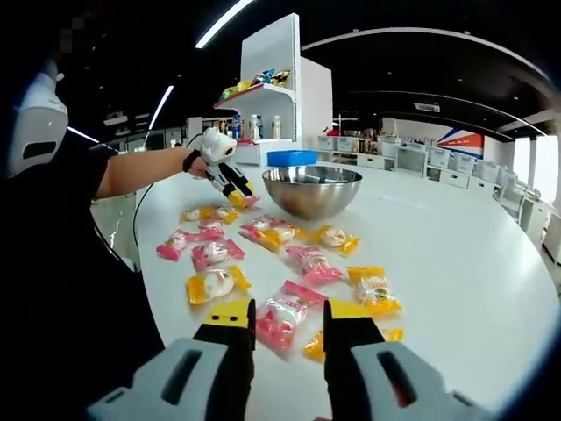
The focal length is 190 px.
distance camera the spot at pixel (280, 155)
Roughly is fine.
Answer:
1.03 m
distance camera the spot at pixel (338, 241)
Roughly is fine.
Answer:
0.27 m
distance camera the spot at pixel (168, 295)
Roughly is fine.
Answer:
0.17 m
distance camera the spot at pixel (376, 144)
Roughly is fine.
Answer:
2.21 m
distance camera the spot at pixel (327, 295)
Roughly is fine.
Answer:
0.18 m
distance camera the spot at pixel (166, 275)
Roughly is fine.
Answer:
0.20 m
